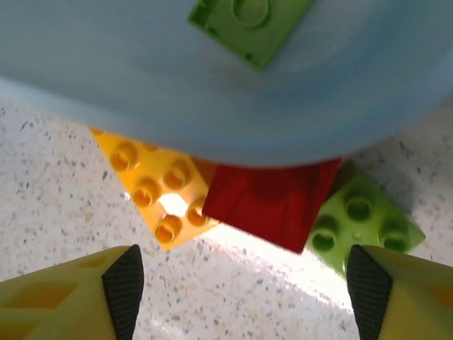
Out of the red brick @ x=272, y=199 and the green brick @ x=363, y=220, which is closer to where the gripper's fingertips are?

The red brick

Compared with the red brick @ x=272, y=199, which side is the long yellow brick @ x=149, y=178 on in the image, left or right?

Left

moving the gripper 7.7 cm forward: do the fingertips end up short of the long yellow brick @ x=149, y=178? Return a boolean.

False

